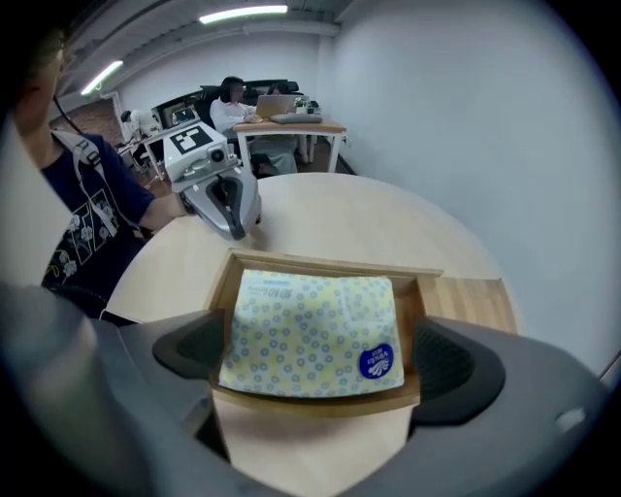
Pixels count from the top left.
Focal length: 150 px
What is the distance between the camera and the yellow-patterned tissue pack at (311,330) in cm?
About 9.3 centimetres
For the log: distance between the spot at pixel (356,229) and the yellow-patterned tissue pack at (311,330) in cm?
About 21.8 centimetres
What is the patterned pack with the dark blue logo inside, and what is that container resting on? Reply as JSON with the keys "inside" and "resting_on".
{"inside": "wooden box", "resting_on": "round table"}
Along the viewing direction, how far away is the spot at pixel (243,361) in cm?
About 7.7 centimetres
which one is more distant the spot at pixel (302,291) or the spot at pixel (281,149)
The spot at pixel (281,149)
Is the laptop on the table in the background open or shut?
The laptop is open.
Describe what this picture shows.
A gripper's two dark jaws are around a shallow wooden box with a patterned soft pack in it on a pale round table, while a person at the left holds another gripper device and someone sits at a desk in the background.
